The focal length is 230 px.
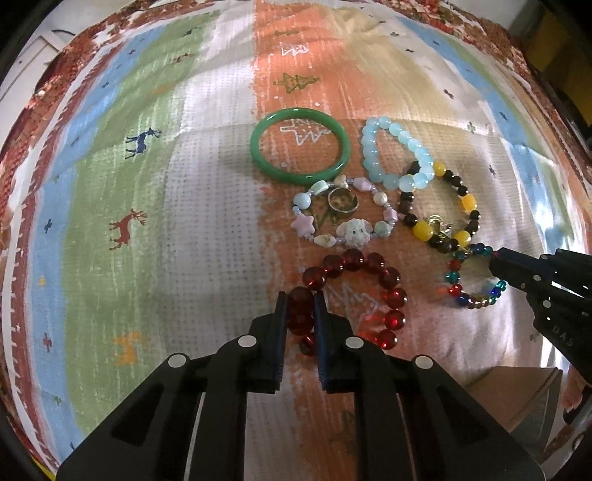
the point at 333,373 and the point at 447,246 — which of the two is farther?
the point at 447,246

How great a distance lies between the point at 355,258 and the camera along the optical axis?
12.8 cm

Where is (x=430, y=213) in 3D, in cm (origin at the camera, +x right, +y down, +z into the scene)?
(9.6, -2.3, 14.8)

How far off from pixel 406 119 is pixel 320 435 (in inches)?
10.09

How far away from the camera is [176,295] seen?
11.8 centimetres

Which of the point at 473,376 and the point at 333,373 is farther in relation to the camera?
the point at 473,376

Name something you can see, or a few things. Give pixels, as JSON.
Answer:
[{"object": "green bangle", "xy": [300, 146]}, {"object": "red bead bracelet", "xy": [385, 276]}, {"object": "multicolour bracelet", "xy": [453, 279]}, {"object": "light blue bead bracelet", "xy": [395, 155]}, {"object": "yellow-and-black bead bracelet", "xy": [443, 211]}, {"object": "pastel charm bracelet", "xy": [346, 218]}]

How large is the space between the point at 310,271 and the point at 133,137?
19.2 cm

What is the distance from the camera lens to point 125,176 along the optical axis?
13.7 centimetres

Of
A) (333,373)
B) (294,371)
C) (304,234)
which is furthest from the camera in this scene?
(304,234)

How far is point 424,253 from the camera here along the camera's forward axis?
5.49 inches

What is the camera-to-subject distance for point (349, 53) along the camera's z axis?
201mm

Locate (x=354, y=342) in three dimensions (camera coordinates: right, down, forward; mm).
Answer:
(20, 36, 77)

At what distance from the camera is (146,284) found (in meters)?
0.118

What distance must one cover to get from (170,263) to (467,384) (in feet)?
0.748

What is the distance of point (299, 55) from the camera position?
191mm

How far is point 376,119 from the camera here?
6.58 inches

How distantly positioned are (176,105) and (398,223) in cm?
21.5
